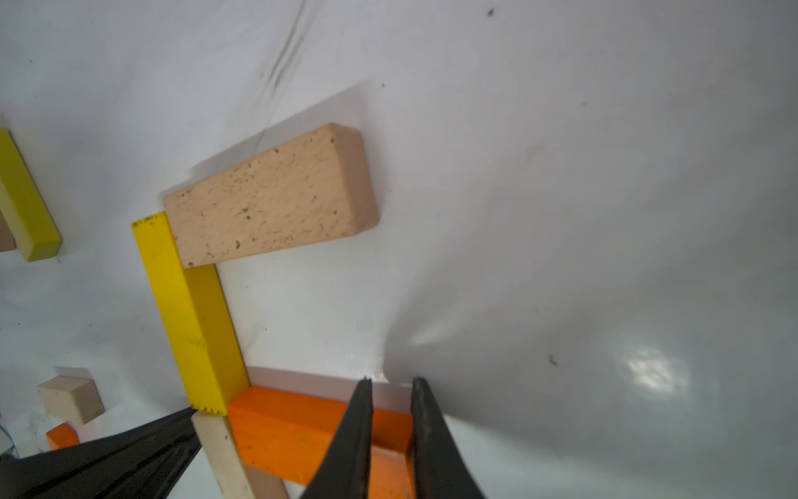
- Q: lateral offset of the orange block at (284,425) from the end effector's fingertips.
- Left by 42mm
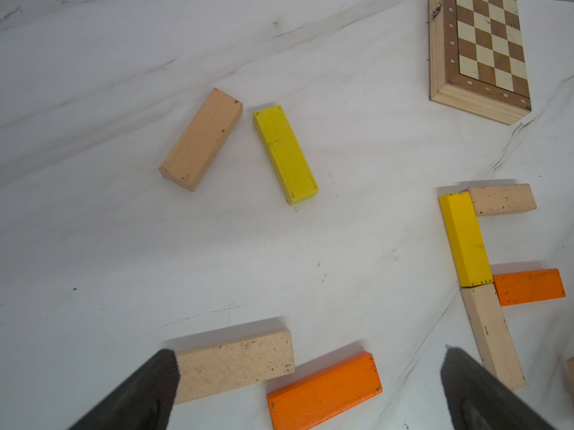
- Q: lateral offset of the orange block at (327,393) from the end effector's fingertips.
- Right by 12mm
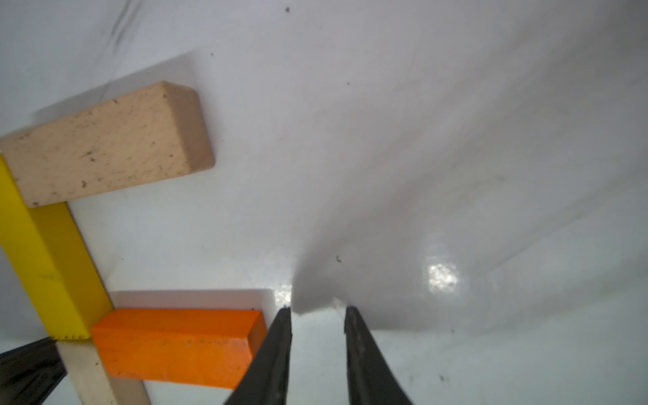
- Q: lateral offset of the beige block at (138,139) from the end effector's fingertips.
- Left by 62mm
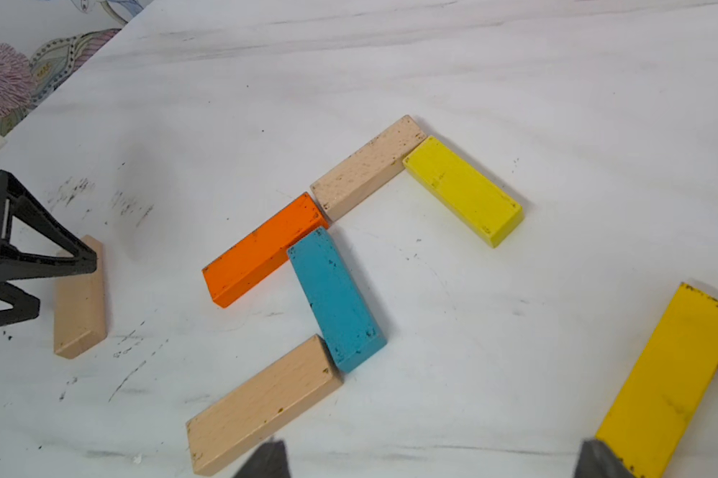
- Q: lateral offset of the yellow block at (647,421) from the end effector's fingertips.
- Right by 100mm
